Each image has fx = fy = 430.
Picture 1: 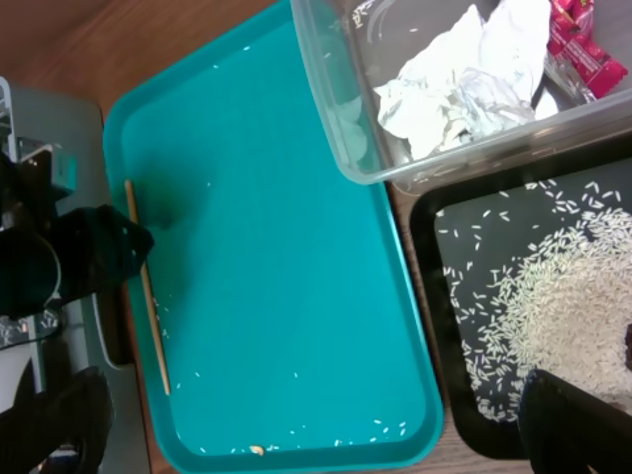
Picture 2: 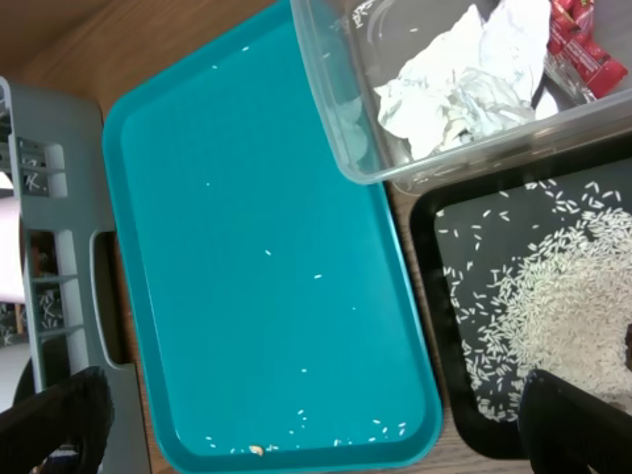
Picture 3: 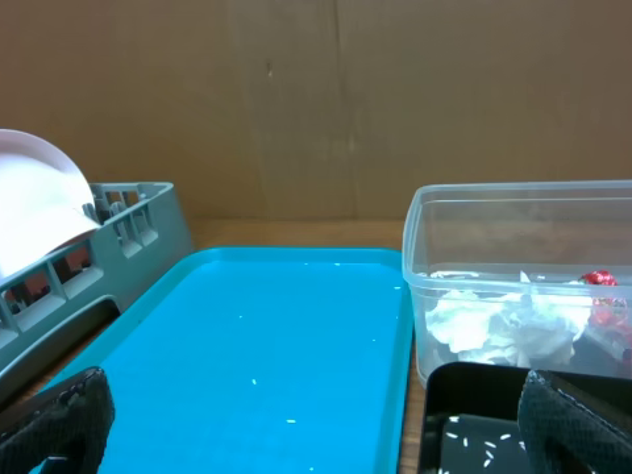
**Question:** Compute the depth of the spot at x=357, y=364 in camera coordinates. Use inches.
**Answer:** 14.1

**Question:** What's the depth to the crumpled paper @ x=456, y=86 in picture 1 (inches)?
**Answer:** 11.4

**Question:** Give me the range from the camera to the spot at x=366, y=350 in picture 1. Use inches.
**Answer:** 13.9

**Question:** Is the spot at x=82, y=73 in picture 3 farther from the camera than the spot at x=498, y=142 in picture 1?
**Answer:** Yes

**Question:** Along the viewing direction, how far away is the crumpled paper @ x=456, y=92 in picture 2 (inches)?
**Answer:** 11.4

